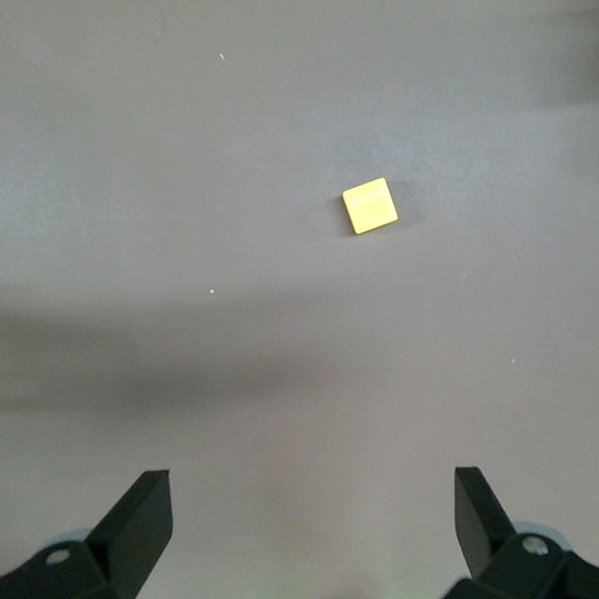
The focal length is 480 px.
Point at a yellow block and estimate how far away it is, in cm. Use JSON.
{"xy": [368, 202], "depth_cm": 54.7}
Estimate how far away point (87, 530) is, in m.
0.658
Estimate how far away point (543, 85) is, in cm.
56.5
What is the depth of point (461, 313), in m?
0.612
